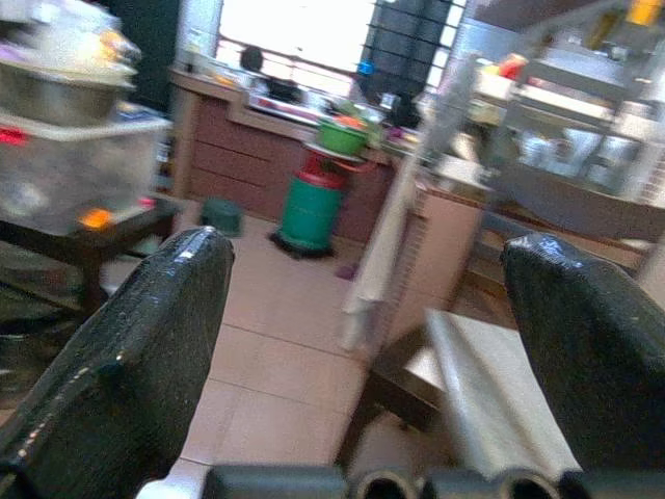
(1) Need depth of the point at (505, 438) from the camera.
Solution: 0.273m.
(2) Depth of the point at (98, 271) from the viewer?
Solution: 0.986m.
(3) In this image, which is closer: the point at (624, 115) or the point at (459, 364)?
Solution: The point at (459, 364).
